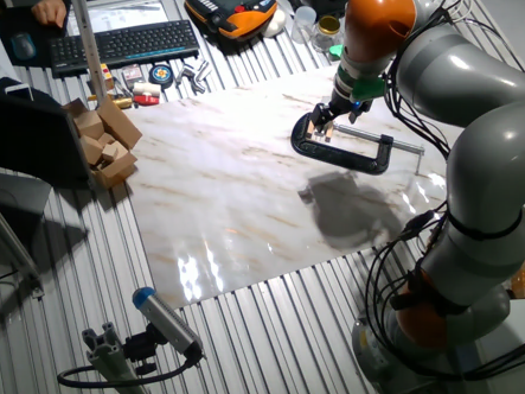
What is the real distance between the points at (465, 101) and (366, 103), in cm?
45.6
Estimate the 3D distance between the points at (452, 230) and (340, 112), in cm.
46.9
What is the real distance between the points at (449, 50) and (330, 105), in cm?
42.7
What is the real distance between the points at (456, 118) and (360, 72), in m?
0.285
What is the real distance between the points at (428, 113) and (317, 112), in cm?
40.8
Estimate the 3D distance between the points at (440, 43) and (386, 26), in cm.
13.2
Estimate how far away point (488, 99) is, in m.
0.808
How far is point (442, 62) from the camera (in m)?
0.828
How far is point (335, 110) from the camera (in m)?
1.251
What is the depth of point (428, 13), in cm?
99.4
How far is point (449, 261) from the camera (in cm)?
88.6
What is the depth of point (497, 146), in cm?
69.8
